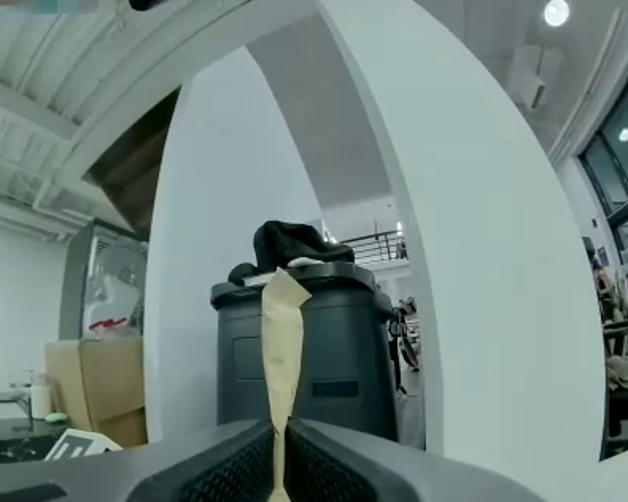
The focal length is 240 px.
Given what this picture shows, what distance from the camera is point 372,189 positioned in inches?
266.04

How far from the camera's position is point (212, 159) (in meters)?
1.198

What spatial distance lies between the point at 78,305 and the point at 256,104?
213.3 centimetres

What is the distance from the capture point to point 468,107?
313 mm

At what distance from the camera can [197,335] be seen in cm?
81.4

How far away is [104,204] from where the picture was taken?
6.343 ft

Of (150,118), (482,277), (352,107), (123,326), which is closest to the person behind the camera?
(482,277)

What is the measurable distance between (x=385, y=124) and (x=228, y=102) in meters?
1.603

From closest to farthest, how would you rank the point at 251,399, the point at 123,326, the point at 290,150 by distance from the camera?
the point at 251,399 → the point at 123,326 → the point at 290,150

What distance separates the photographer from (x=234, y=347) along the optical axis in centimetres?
64.3

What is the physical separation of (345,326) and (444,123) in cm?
48.1

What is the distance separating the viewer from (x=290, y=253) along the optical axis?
2.465 ft

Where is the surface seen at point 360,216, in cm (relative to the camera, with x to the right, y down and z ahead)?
(130.7, -98.0, 691.9)

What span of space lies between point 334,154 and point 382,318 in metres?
5.637

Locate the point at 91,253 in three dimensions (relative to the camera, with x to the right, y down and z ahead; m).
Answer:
(-1.380, -0.047, 1.148)

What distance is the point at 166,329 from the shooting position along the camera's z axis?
0.684m

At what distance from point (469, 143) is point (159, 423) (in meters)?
1.011

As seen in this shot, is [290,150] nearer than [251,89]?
No

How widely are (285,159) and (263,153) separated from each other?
589mm

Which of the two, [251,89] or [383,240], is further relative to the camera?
[383,240]

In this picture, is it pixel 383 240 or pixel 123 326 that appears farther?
pixel 383 240

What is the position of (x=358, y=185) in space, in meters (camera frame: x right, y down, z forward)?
(1.207, -1.793, 6.572)

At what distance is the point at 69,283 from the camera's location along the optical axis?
1.147 meters
